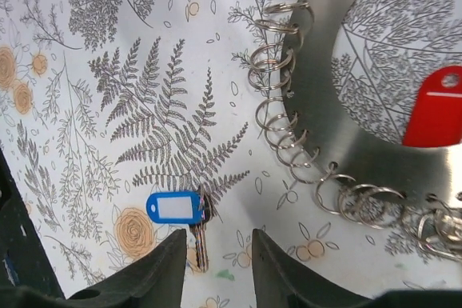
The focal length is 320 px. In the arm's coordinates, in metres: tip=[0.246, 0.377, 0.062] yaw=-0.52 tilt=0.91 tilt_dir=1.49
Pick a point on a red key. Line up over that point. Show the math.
Red key: at (440, 108)
Spot straight below the gripper: (255, 222)
Offset right in the picture ≈ 0.090 m
Offset up in the picture ≈ 0.058 m
Picture right, in the arm's axes = (cos(yaw), sin(yaw)) = (cos(-0.52), sin(-0.52)) = (0.868, -0.497)
Picture up, in the arm's axes = (-sin(yaw), cos(yaw)) = (0.497, 0.868)
Move = offset right * picture right + offset up * picture up = 0.090 * (0.868, -0.497) + 0.058 * (0.497, 0.868) = (0.107, 0.006) m
Goal = tip + move = (0.246, 0.377) + (0.107, 0.006) = (0.353, 0.383) m
Length of the move = sqrt(0.107^2 + 0.006^2) = 0.107 m
Lined up already (within 0.02 m)? 0.107 >= 0.02, so no
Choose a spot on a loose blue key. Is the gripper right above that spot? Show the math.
Loose blue key: at (176, 208)
Spot straight below the gripper: (255, 222)
Offset right in the picture ≈ -0.055 m
Offset up in the picture ≈ 0.005 m
Picture right, in the arm's axes = (cos(yaw), sin(yaw)) = (cos(-0.52), sin(-0.52)) = (0.868, -0.497)
Picture up, in the arm's axes = (-sin(yaw), cos(yaw)) = (0.497, 0.868)
Move = offset right * picture right + offset up * picture up = -0.055 * (0.868, -0.497) + 0.005 * (0.497, 0.868) = (-0.045, 0.032) m
Goal = tip + move = (0.246, 0.377) + (-0.045, 0.032) = (0.201, 0.409) m
Length of the move = sqrt((-0.045)^2 + 0.032^2) = 0.055 m
Lined up (within 0.02 m)? 0.055 >= 0.02, so no
